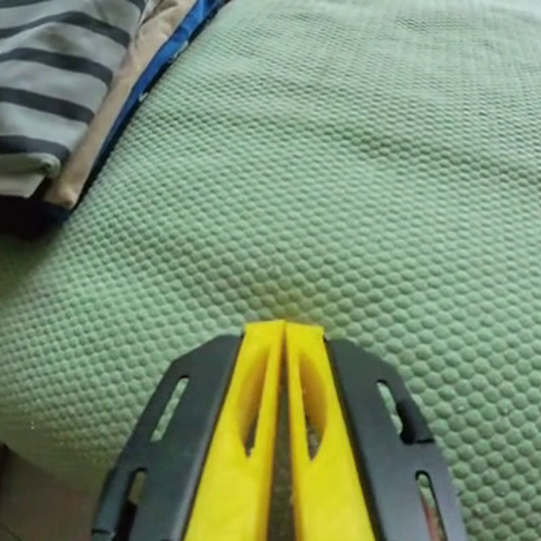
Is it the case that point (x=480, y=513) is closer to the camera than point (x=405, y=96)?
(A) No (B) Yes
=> (B)
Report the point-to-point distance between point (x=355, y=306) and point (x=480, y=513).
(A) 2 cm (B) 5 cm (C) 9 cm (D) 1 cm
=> (C)
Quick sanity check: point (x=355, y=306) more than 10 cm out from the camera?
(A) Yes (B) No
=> (A)
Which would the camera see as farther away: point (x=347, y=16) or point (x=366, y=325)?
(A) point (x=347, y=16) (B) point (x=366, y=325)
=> (A)
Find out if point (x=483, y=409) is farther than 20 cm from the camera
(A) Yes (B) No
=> (B)
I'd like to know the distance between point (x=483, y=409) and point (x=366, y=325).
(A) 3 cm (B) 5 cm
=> (B)
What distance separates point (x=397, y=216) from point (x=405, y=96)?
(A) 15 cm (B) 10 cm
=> (B)
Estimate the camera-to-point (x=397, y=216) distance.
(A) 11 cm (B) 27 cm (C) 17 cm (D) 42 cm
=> (C)
